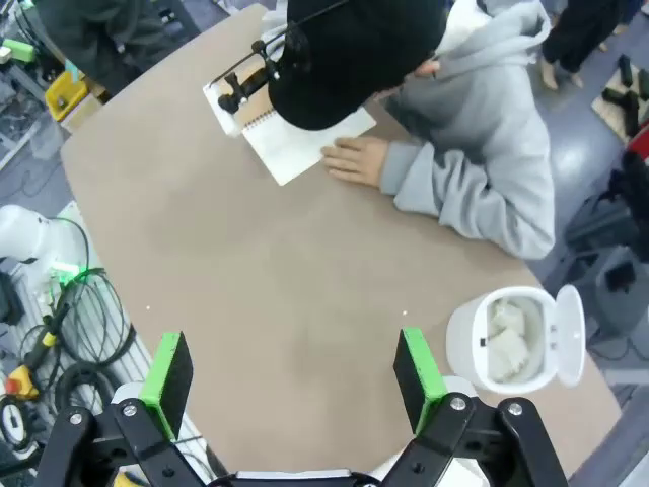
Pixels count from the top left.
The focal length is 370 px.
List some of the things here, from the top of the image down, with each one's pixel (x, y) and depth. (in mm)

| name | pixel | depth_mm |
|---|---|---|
| yellow plastic container | [63, 94] | 1660 |
| white spiral notebook | [287, 150] | 638 |
| white plastic bin | [557, 347] | 400 |

